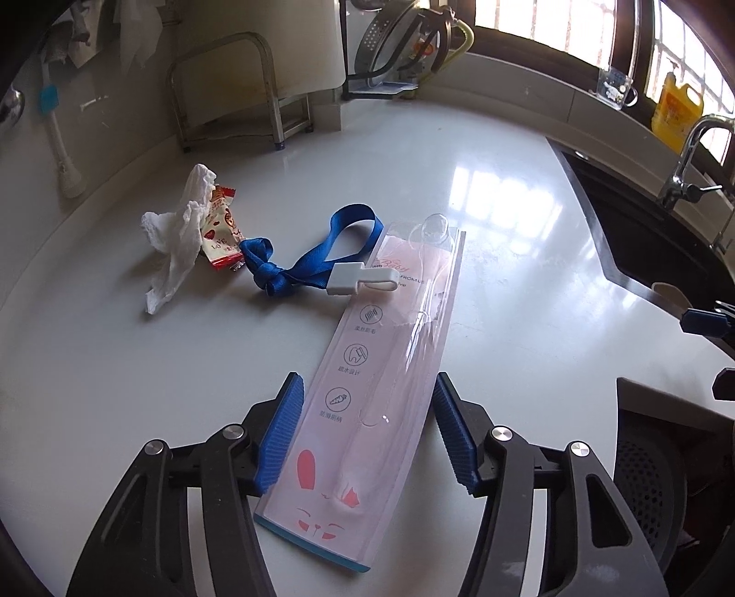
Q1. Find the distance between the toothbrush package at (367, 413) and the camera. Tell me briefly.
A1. The estimated depth of the toothbrush package at (367, 413) from the camera is 11.6 cm.

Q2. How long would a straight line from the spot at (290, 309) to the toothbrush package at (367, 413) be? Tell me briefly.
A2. From the spot at (290, 309) to the toothbrush package at (367, 413) it is 7.4 cm.

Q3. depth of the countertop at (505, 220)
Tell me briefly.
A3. From the lens, the countertop at (505, 220) is about 21.1 cm away.

